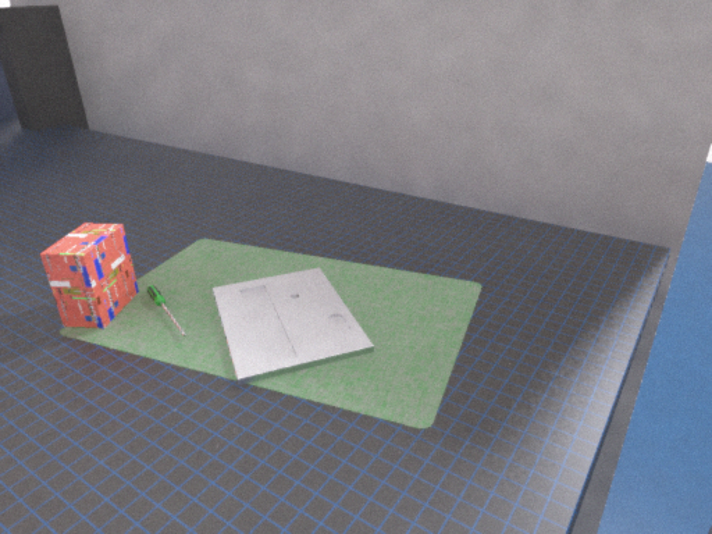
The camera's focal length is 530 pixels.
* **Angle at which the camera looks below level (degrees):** 28 degrees
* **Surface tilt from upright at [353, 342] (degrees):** 88 degrees
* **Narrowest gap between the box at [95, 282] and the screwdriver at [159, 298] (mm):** 14 mm
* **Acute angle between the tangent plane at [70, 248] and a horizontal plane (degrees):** 2 degrees
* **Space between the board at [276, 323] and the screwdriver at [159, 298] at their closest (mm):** 39 mm
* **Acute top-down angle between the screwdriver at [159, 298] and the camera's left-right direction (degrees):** 55 degrees
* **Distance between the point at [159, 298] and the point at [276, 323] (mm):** 153 mm
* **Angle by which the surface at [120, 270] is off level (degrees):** 90 degrees
